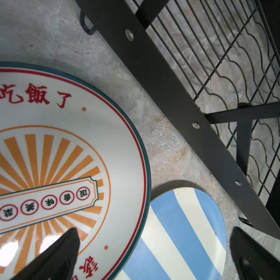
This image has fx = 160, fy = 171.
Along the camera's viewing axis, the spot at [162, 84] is 0.145 m out.
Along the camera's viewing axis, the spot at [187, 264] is 0.221 m out.
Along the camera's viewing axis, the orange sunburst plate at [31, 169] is 0.145 m out.
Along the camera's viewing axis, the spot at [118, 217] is 0.173 m out.
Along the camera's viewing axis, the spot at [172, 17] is 0.206 m out.
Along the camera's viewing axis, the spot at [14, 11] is 0.146 m out.
